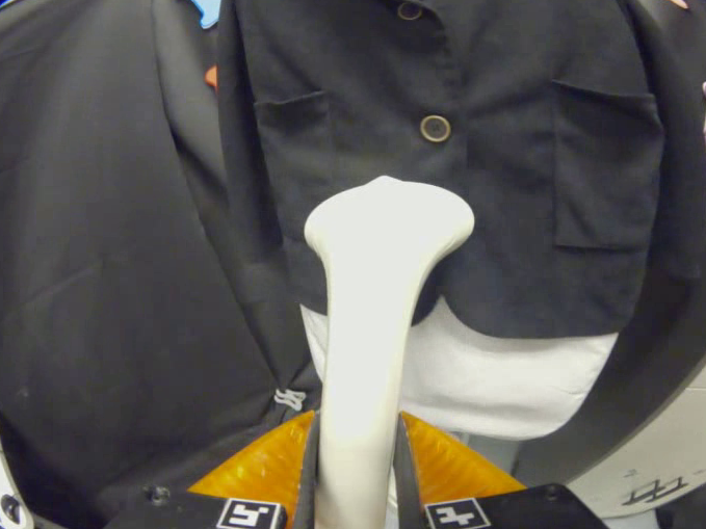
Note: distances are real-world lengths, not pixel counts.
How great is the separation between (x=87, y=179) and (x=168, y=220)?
0.265 metres

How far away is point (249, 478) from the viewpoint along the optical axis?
0.265 ft

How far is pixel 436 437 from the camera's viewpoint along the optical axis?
112mm

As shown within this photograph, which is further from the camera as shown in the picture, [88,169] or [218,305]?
[218,305]

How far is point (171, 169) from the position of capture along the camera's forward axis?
740 mm

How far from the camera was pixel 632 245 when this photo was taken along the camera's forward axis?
0.591 feet

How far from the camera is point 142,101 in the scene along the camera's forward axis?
0.616 metres

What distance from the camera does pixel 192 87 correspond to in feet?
2.183

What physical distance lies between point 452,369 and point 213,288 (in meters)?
0.796

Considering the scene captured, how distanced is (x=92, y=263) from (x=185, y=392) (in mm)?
512

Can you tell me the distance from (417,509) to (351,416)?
0.178ft

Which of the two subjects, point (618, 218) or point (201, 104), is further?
point (201, 104)

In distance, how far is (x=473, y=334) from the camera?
0.892ft

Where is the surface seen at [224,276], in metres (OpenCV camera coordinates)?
(-0.381, 0.039, 0.939)

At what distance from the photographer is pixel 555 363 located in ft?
0.802

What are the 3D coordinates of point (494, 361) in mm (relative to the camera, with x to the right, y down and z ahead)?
(127, 98, 270)

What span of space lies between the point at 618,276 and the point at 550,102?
5.99 inches

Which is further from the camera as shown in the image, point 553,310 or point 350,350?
point 553,310

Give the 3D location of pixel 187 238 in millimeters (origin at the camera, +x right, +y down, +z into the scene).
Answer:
(-441, -84, 816)

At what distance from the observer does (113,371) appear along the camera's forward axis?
64.2 centimetres

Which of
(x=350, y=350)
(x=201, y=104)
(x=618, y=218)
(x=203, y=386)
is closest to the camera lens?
(x=350, y=350)

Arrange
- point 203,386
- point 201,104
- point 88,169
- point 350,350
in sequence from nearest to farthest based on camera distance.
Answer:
point 350,350 → point 88,169 → point 201,104 → point 203,386

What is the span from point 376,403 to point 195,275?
2.816 feet
